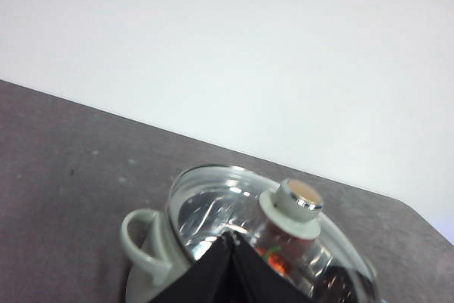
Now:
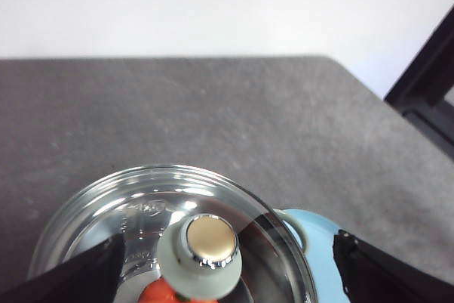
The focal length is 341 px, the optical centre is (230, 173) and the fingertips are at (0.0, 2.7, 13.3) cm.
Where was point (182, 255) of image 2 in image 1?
[281, 195]
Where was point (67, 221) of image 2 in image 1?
[192, 181]
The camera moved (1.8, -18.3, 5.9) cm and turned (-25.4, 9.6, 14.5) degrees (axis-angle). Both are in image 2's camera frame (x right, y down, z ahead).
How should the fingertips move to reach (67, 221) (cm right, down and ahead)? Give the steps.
Same point in image 1: (192, 181)
Lens distortion: small
Corrected for the turn = (192, 181) rotated by (25.4, -9.6, -14.5) degrees = (109, 39)
Parallax in y = 39 - 221 = -182 px
Pixels from centre = 39 - 173 = -134 px
Depth = (focal length × move down - pixels from centre × move ahead) / parallax = (341 × (-18.3) - (-134) × 5.9) / (-182) = (-6240.3 - (-790.6)) / (-182) = -5449.7 / (-182) = 29.9 cm
Right of the camera = (x - centre x) × depth / focal length = (67 - 230) × 29.9 / 341 = -14.3 cm
Down from the camera = (y - centre y) × depth / focal length = (221 - 173) × 29.9 / 341 = 4.2 cm
From the fingertips = (right, down, depth) - fingertips = (-14.3, 4.2, 29.9) - (0.0, 2.7, 13.3) = (-14.3, 1.5, 16.6) cm
Would closing now pinch that exact spot? no
